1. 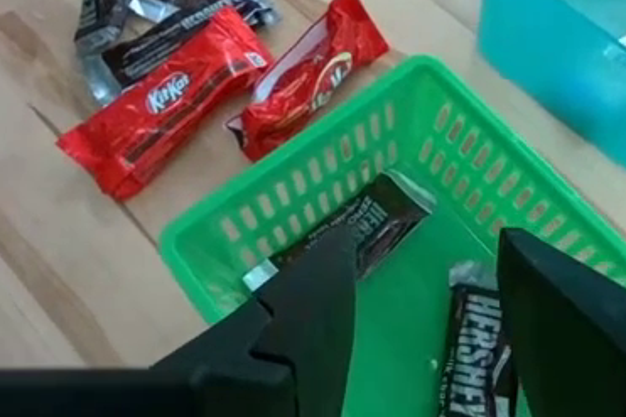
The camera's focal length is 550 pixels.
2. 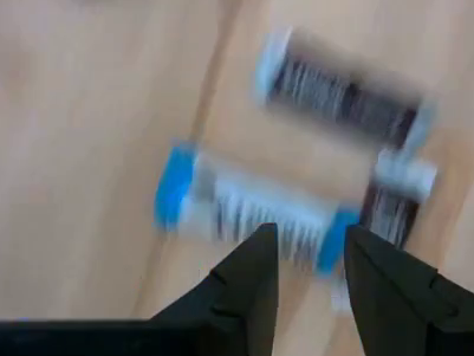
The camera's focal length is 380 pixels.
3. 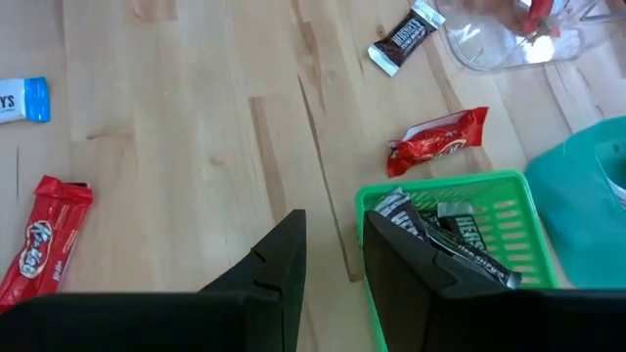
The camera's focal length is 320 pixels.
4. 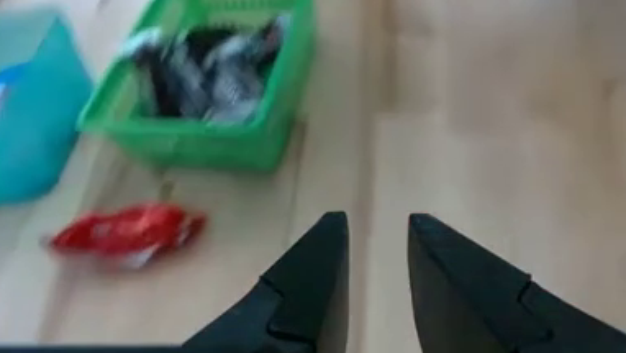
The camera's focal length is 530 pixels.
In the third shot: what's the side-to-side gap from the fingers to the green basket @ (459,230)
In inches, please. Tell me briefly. That's 3.6 inches to the right.
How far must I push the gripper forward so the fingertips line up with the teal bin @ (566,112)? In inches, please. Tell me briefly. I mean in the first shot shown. 5.8 inches or so.
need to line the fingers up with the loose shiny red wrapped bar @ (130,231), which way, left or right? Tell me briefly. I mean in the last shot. Hmm, left.
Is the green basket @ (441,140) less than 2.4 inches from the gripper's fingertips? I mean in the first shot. no
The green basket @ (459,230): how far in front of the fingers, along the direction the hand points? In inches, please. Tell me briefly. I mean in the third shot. About 3.8 inches along the axis.
